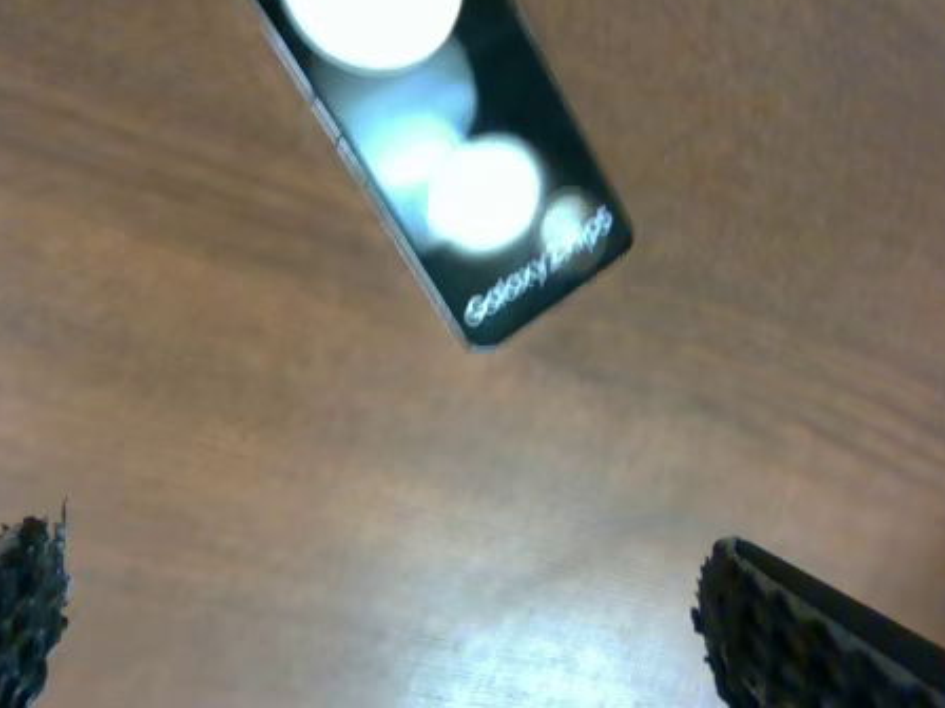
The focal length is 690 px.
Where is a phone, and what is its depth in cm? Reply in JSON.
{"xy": [401, 41], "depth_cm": 21.3}
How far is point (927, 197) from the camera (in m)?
0.273
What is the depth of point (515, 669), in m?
0.248
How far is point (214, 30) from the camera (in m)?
0.204
